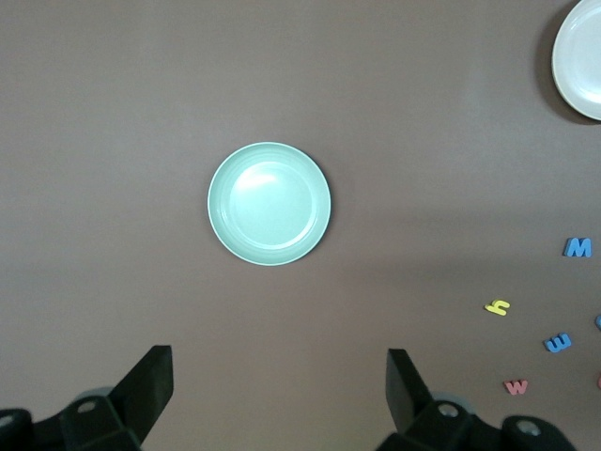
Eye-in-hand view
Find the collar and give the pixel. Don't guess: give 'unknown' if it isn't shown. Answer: unknown
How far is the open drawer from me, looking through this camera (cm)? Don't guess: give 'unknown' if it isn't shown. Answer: unknown
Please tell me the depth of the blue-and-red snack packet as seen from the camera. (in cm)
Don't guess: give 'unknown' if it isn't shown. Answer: unknown
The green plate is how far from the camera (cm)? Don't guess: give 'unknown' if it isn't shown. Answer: 60.8 centimetres
